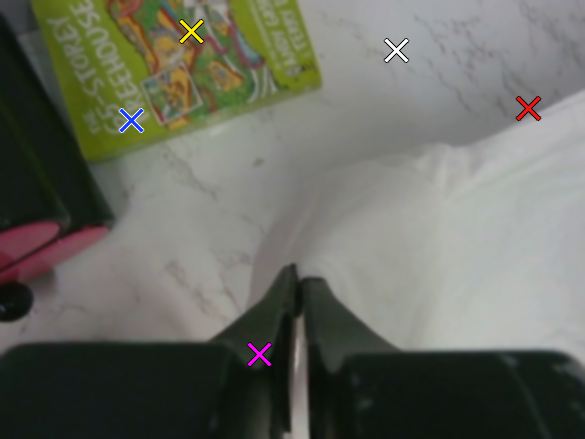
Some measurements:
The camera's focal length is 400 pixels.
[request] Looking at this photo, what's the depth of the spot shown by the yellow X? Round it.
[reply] 12 inches
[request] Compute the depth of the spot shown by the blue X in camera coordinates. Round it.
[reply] 12 inches
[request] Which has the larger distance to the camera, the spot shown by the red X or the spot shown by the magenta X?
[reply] the spot shown by the red X
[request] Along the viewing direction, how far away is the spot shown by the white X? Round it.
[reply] 13 inches
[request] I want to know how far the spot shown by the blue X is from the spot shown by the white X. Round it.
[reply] 9 inches
